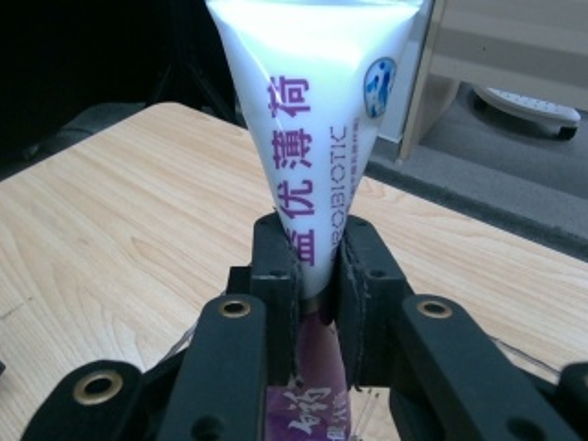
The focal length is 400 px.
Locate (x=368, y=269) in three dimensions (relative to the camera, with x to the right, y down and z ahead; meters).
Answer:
(0.015, 0.010, 0.080)

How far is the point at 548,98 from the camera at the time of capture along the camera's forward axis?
108.6 cm

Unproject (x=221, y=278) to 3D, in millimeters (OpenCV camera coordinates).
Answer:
(-52, 41, 285)

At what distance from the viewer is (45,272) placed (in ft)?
0.932

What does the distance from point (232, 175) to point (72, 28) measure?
1.251m

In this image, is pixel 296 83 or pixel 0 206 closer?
pixel 296 83

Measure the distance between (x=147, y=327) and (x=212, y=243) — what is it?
8.2 centimetres

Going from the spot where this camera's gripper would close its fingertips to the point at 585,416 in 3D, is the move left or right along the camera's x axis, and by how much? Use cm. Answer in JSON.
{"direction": "right", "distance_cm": 3.5}

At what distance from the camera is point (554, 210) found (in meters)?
1.250

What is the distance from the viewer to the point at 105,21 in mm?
1336

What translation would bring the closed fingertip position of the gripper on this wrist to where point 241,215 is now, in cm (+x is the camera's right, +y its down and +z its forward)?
(-4.8, -1.0, 22.3)

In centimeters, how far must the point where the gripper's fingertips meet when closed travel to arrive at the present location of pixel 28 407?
20.8

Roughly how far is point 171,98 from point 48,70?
1.313ft

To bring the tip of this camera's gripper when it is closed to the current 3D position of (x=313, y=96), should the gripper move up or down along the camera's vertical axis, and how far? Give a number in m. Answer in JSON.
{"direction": "up", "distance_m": 0.029}

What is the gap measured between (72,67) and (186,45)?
0.408m

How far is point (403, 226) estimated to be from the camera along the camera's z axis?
332 millimetres

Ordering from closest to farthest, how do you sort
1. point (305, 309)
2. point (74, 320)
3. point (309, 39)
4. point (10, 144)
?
point (309, 39), point (305, 309), point (74, 320), point (10, 144)

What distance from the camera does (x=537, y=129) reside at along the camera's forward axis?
1.603 metres

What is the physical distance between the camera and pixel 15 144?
1.309 m

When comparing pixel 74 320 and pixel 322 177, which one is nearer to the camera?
pixel 322 177

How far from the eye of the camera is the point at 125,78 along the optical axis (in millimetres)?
1512

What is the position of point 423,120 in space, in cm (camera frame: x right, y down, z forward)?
(45.9, -35.7, 144.2)

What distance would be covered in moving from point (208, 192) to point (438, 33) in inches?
42.06

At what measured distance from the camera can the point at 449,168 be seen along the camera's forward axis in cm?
140.2

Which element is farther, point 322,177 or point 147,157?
point 147,157

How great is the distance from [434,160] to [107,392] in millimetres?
1491

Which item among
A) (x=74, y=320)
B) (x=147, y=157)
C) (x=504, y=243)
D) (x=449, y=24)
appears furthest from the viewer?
(x=449, y=24)
